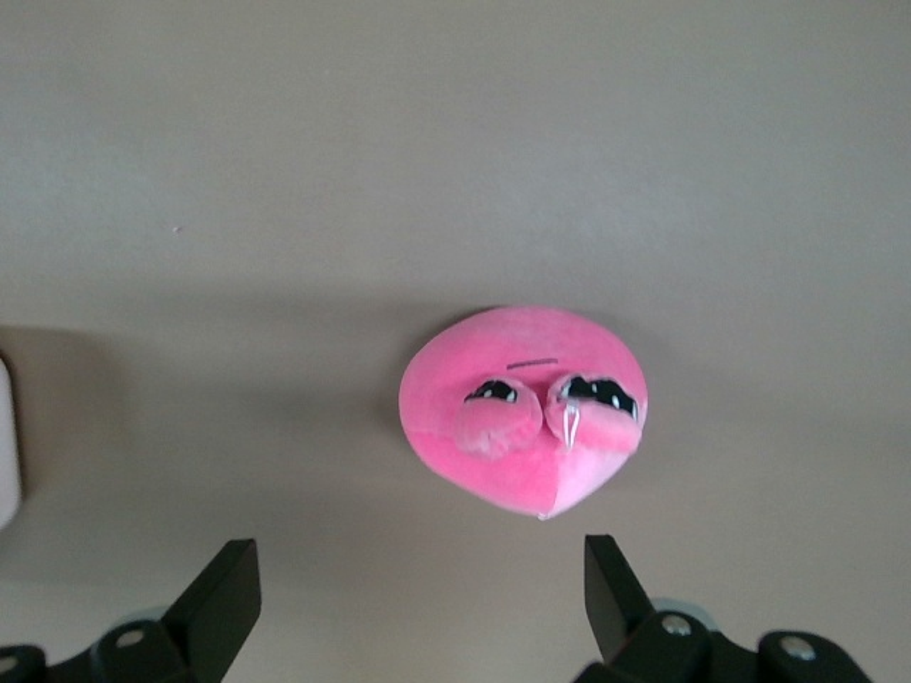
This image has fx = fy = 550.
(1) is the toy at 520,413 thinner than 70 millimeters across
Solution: Nope
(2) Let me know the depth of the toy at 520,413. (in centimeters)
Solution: 29.9
